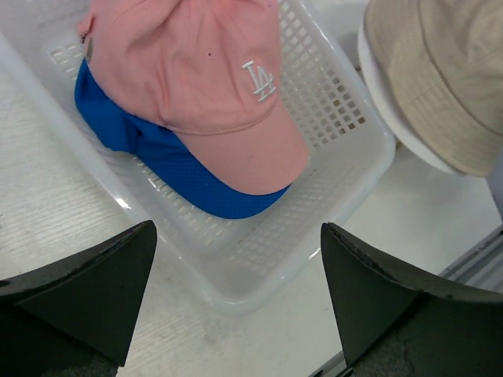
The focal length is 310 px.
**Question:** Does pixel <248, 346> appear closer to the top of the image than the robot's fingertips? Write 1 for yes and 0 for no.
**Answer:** 0

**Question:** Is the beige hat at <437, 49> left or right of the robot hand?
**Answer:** right

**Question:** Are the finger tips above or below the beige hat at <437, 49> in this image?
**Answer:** below

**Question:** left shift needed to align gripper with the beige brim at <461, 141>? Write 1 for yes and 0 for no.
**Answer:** 0

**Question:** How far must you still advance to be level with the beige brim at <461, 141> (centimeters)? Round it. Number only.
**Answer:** 17

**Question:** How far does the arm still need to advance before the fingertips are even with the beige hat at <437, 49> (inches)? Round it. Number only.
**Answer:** 8

